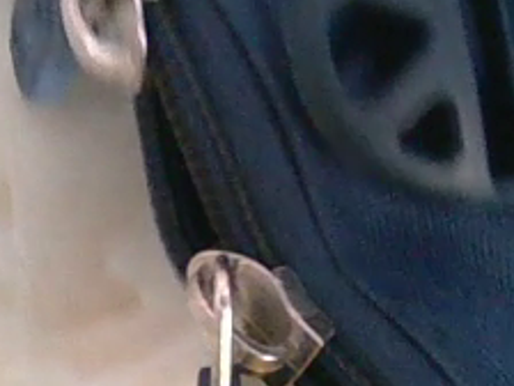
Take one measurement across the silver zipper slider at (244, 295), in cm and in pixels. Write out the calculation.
Actual span ≈ 1.3 cm
Endpoints: (205, 250), (307, 369)
Span in pixels = √((307 − 205)² + (369 − 250)²) = 157 px
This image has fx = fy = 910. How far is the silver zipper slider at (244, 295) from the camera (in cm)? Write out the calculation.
Distance = focal length × actual span / span in pixels = 910 × 1.3 / 157 = 7.5 cm
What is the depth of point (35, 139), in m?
0.116
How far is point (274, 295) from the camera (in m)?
0.075
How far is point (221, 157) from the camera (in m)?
0.075
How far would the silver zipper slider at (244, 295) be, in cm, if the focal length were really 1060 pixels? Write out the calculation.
Distance = focal length × actual span / span in pixels = 1060 × 1.3 / 157 = 8.8 cm
